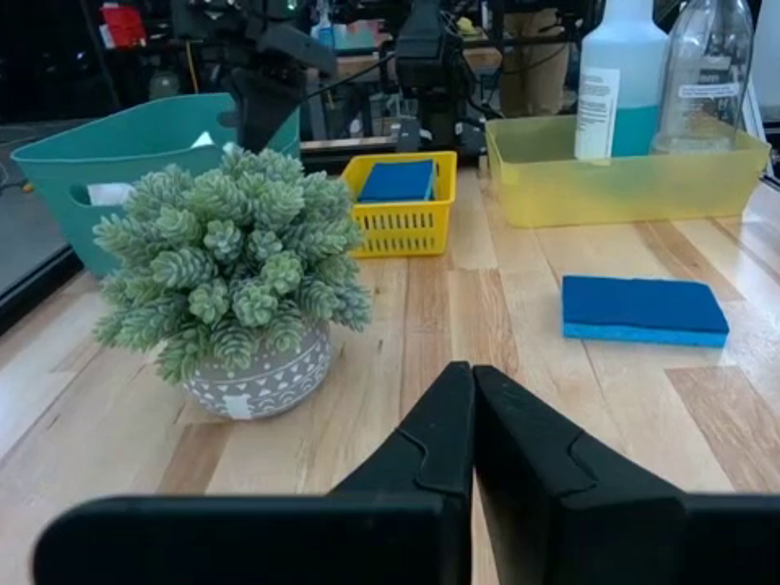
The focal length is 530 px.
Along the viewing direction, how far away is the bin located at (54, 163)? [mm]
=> 403 millimeters.
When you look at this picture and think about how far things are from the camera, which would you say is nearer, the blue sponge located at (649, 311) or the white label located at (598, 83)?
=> The blue sponge.
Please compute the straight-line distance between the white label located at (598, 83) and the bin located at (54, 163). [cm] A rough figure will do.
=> 50 centimeters.
